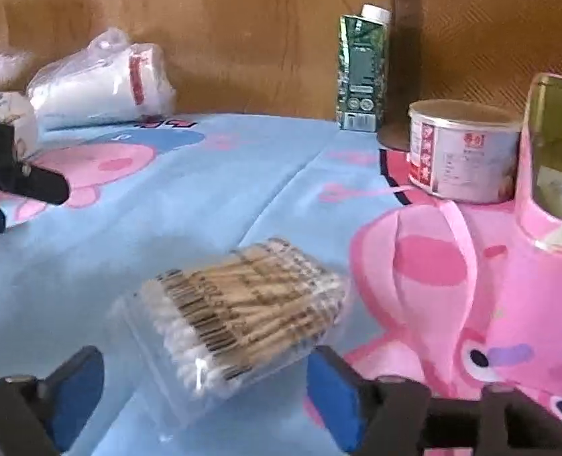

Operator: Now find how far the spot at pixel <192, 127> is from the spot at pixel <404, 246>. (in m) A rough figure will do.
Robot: 0.32 meters
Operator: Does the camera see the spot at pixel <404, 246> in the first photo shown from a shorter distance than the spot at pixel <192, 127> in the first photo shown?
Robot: Yes
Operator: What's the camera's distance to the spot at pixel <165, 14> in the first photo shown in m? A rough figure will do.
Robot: 0.58 meters
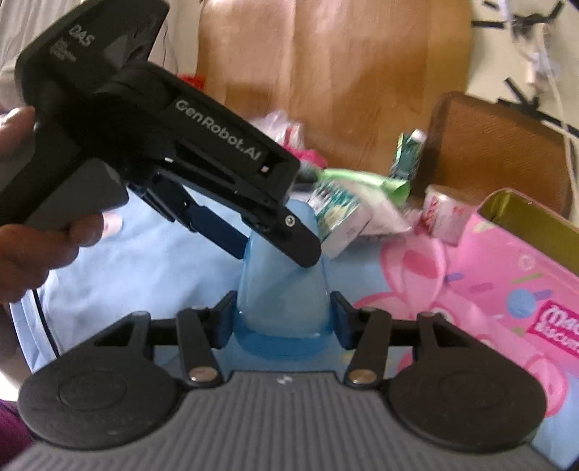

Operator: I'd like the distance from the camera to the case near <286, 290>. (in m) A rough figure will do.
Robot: 0.13 meters
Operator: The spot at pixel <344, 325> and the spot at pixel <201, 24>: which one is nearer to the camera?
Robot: The spot at pixel <344, 325>
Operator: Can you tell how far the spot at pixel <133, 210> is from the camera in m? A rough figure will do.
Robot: 0.29 meters
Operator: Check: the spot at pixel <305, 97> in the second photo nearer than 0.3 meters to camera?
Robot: No
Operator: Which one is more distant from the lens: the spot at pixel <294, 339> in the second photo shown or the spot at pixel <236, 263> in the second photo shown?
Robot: The spot at pixel <236, 263> in the second photo shown
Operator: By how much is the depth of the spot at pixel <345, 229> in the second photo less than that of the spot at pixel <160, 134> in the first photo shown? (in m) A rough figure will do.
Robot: 0.26 meters
